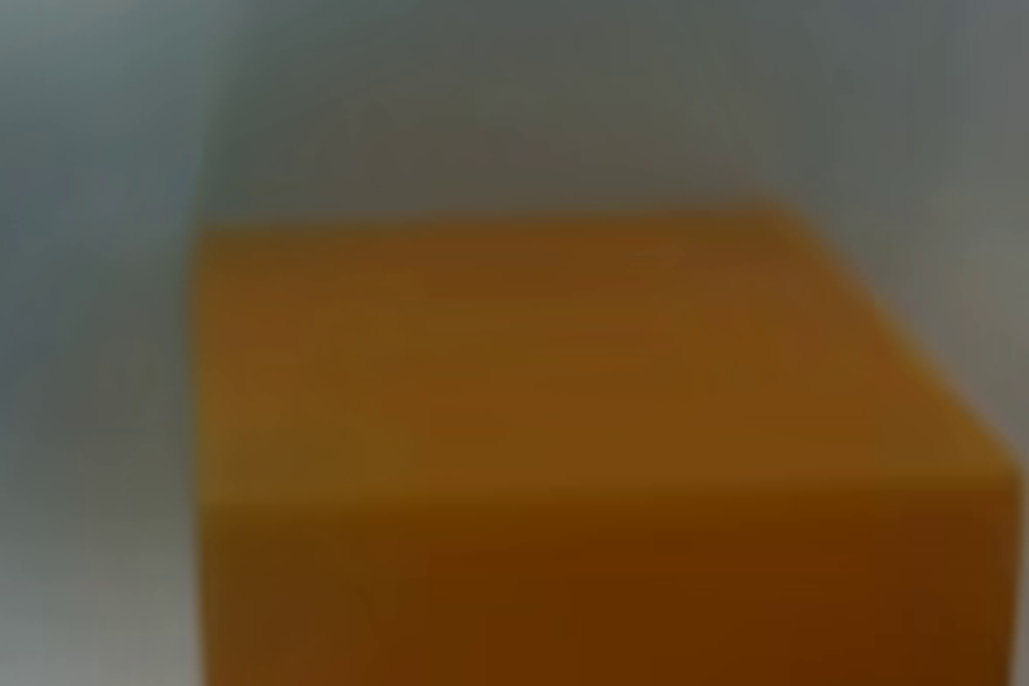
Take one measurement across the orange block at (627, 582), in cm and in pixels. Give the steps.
True span ≈ 4.1 cm
Endpoints: (201, 582), (1013, 582)
Span in pixels = 1013 - 201 = 812 px
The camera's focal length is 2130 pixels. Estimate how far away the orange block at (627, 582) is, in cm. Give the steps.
Depth = focal length × true span / span in pixels = 2130 × 4.1 / 812 = 10.8 cm
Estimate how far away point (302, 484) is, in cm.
10.9
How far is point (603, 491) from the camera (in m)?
0.109
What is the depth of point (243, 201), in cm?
15.0
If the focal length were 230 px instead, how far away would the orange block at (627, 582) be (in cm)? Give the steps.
Depth = focal length × true span / span in pixels = 230 × 4.1 / 812 = 1.2 cm
